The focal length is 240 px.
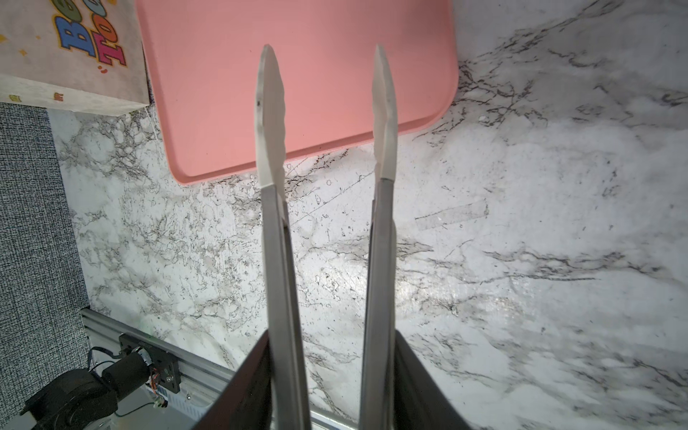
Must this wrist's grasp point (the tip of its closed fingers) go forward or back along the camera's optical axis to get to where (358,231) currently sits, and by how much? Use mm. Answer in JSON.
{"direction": "forward", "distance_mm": 156}

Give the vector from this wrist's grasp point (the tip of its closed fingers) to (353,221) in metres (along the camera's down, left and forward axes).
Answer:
(-0.037, -0.021, 0.157)

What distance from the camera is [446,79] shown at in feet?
0.630

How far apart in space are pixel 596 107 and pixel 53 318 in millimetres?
1024

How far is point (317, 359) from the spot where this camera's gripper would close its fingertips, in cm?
24.5

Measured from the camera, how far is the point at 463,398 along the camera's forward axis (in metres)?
0.229

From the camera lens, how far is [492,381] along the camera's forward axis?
0.707ft

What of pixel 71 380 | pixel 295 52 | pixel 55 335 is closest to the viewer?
pixel 295 52

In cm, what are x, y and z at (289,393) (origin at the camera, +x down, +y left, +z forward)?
(5.3, 1.3, 7.3)

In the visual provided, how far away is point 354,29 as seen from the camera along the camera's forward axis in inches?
8.59

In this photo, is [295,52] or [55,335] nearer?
[295,52]

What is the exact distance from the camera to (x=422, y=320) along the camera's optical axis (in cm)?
23.5

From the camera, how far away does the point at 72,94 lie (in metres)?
0.304

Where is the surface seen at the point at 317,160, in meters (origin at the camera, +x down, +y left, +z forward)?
(-0.047, 0.018, 0.259)

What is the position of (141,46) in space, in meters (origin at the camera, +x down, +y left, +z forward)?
(-0.223, 0.285, 0.356)

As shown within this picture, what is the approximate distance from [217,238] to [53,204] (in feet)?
1.908

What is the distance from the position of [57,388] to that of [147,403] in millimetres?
205

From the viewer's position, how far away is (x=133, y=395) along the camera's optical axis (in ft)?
1.857

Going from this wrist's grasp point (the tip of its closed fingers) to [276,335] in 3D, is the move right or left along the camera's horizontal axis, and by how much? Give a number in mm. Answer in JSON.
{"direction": "left", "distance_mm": 18}

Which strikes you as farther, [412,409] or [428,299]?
[428,299]

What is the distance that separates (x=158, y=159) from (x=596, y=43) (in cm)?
50.6

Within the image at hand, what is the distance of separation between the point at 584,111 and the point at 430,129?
9.8cm

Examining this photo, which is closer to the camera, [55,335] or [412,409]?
[412,409]

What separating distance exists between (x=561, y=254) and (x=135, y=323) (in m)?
0.703

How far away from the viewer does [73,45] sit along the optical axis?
29.3 centimetres

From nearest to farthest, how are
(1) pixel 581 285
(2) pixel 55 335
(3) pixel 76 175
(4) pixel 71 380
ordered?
(1) pixel 581 285, (4) pixel 71 380, (3) pixel 76 175, (2) pixel 55 335

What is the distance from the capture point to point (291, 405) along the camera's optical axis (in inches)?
2.84
